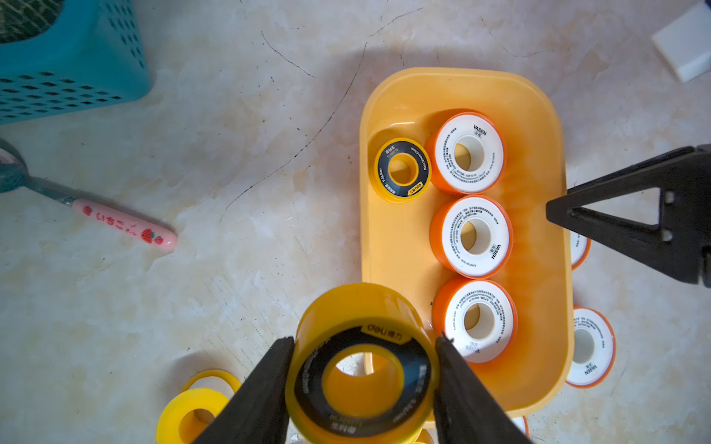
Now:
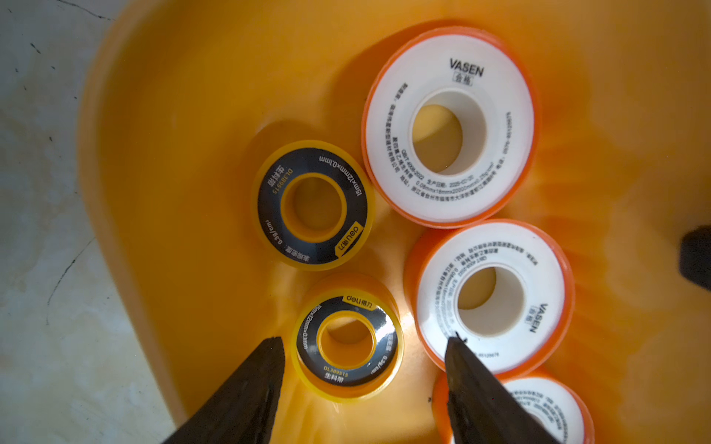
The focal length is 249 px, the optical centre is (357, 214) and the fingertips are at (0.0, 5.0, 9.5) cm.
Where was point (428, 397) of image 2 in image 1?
[431, 301]
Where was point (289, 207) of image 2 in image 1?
[391, 166]
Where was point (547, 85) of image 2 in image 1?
[510, 147]
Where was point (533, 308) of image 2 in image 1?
[494, 245]
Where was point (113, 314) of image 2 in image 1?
[262, 223]
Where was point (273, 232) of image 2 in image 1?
[382, 175]
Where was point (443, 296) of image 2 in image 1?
[455, 227]
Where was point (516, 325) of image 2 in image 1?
[485, 252]
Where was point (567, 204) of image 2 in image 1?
[512, 201]
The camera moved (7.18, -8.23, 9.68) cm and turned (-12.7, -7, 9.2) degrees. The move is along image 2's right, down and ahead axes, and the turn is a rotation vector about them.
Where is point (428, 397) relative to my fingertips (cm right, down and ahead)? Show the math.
Match in image 1: (431, 301)
Lens distortion: small
Corrected for the turn = (431, 301) rotated by (12.7, 7, -9.2) degrees = (470, 230)
Parallax in y = 230 - 397 = -167 px
Pixels from centre = 230 - 214 = 16 px
Depth = (focal length * move down - pixels from centre * move ahead) / parallax = (249 * (-8.23) - 16 * 9.68) / (-167) = (-2049.27 - 154.88) / (-167) = -2204.15 / (-167) = 13.2 cm
Right of the camera ≈ 3.8 cm
Down from the camera ≈ 9.1 cm
From the fingertips = (right, down, depth) - fingertips = (3.8, 9.1, 13.2) - (0.0, 5.0, 9.5) = (3.8, 4.1, 3.7) cm
Would closing now pinch that exact spot? no
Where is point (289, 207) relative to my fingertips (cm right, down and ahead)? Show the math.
Match in image 1: (391, 166)
Lens distortion: small
Corrected for the turn = (391, 166) rotated by (12.7, 7, -9.2) degrees = (413, 95)
Parallax in x = 413 - 289 = 124 px
Pixels from centre = 413 - 357 = 56 px
Depth = (focal length * move right - pixels from centre * move ahead) / parallax = (249 * 7.18 - 56 * 9.68) / 124 = (1787.82 - 542.08) / 124 = 1245.74 / 124 = 10.0 cm
Right of the camera = (x - centre x) * depth / focal length = (289 - 357) * 10.0 / 249 = -2.7 cm
Down from the camera = (y - centre y) * depth / focal length = (207 - 214) * 10.0 / 249 = -0.3 cm
From the fingertips = (right, down, depth) - fingertips = (-2.7, -0.3, 10.0) - (0.0, 5.0, 9.5) = (-2.7, -5.3, 0.5) cm
Would closing now pinch that exact spot? no
